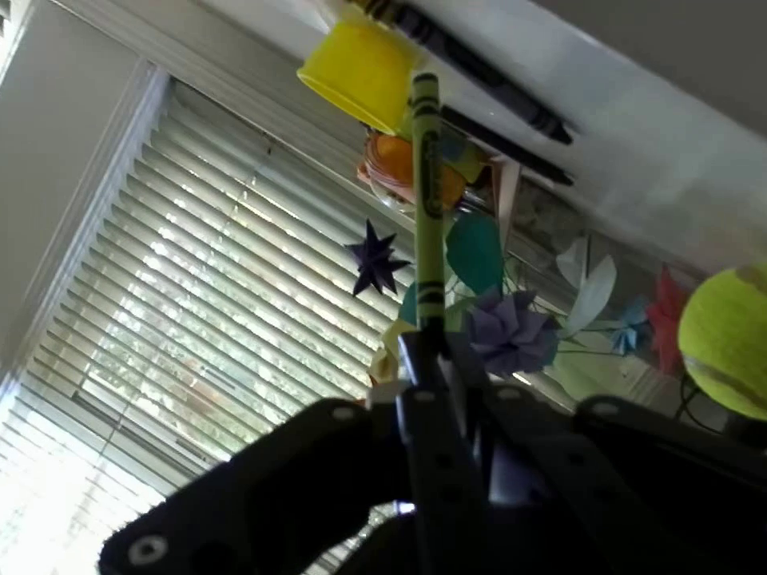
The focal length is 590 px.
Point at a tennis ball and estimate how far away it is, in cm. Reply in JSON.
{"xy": [763, 339], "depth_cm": 21.8}
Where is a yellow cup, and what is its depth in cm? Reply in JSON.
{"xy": [359, 77], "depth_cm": 27.7}
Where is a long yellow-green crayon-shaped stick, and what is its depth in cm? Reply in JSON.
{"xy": [428, 199], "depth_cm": 17.5}
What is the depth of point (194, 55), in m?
0.601
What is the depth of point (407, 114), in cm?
29.9
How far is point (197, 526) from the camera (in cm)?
8.9
